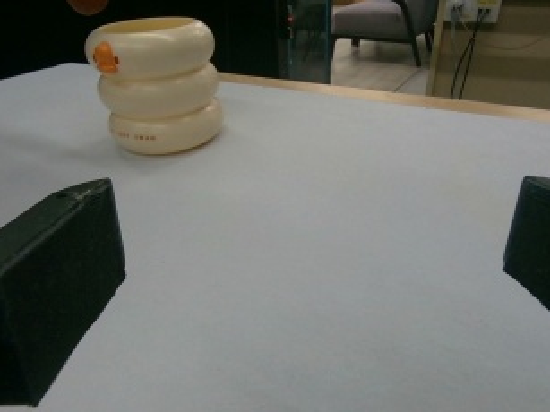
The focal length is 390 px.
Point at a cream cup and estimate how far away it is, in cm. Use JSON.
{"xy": [142, 49], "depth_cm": 28.6}
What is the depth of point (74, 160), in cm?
34.0
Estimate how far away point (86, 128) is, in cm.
40.6
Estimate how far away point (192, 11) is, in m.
1.345
